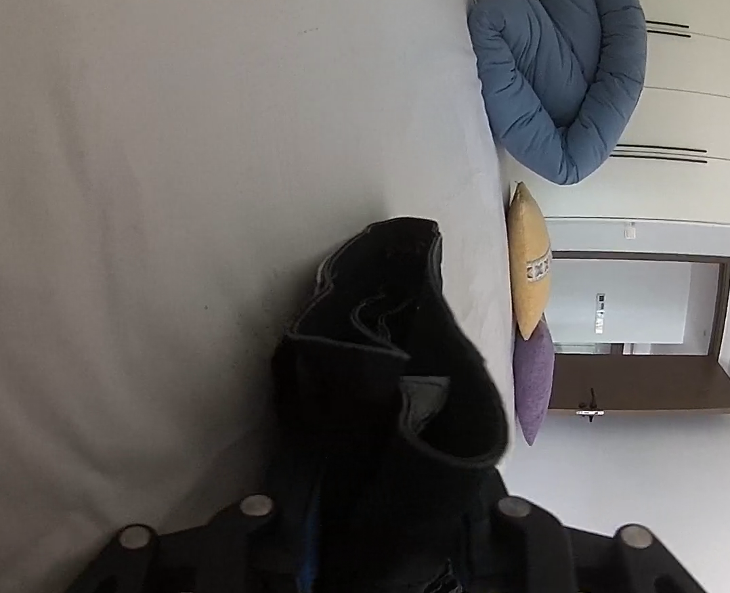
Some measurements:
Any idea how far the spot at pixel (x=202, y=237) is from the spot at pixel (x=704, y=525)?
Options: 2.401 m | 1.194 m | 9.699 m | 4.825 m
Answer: 2.401 m
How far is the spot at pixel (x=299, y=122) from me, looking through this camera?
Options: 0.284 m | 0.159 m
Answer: 0.159 m
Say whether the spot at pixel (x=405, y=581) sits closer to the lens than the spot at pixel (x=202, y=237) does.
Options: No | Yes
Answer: Yes
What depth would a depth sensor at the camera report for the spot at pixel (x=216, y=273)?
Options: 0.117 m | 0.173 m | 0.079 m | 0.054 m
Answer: 0.117 m
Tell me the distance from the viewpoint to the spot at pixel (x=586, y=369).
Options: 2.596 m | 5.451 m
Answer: 2.596 m
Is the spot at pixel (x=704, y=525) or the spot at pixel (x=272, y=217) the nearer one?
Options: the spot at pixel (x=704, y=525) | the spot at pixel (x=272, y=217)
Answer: the spot at pixel (x=272, y=217)
